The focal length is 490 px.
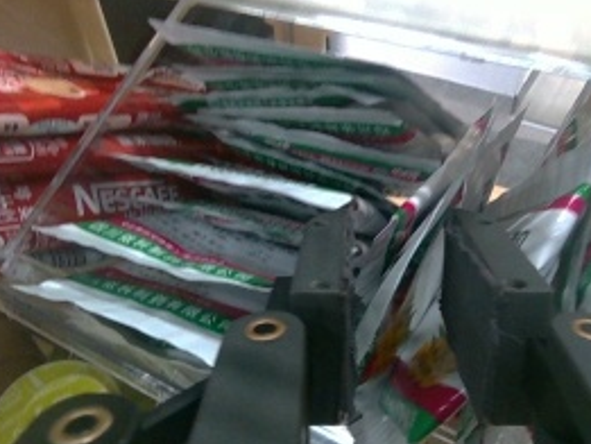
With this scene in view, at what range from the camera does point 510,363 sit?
6.9 centimetres

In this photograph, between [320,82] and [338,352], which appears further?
[320,82]

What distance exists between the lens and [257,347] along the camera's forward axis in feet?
0.21

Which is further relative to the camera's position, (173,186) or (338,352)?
(173,186)

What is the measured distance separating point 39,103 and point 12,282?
43 mm

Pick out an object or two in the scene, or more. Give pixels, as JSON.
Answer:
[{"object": "yellow-green capsule", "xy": [48, 397]}]

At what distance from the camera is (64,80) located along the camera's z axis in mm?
151

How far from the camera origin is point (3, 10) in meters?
0.23

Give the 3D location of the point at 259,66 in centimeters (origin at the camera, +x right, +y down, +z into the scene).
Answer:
(-0.9, -4.2, 13.5)

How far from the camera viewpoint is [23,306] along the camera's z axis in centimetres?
11.8

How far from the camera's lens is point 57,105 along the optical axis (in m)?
0.13

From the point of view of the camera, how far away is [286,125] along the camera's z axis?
0.14 meters

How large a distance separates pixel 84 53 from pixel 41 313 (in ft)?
0.64

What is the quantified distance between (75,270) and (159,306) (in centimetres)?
2.9

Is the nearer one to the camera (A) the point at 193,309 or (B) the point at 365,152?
(A) the point at 193,309

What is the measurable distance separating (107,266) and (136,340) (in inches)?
1.12

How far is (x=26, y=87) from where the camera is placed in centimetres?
13.0

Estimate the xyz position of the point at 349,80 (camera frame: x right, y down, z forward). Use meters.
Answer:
(0.014, -0.037, 0.127)
